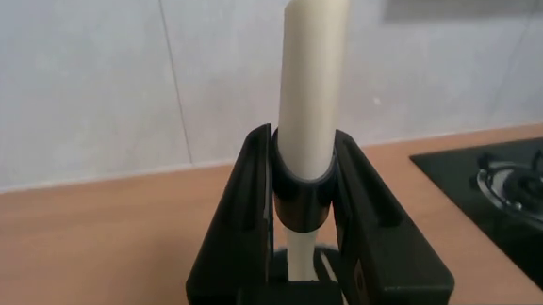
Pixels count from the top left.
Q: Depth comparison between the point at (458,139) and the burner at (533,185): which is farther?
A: the point at (458,139)
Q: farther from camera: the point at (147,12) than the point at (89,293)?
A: yes
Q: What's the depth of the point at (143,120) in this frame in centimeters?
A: 62.2 cm
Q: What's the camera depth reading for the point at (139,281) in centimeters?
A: 43.7 cm
